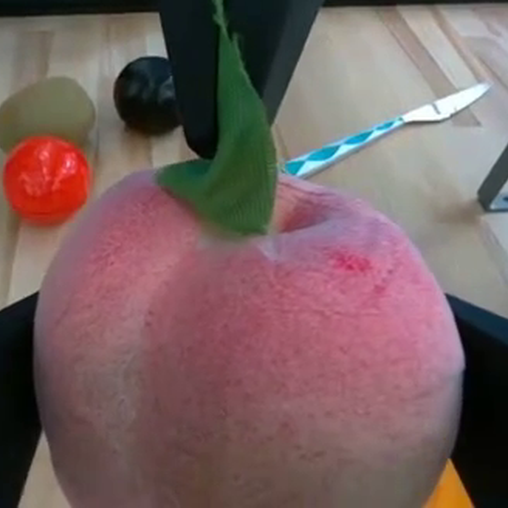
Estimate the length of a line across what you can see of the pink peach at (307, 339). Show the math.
True size ≈ 6.4 cm
Endpoints: (34, 339), (459, 339)
Size in the image = 459 - 34 = 425 px
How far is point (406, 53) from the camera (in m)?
0.47
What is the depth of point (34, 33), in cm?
48.1
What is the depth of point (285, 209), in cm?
8.7
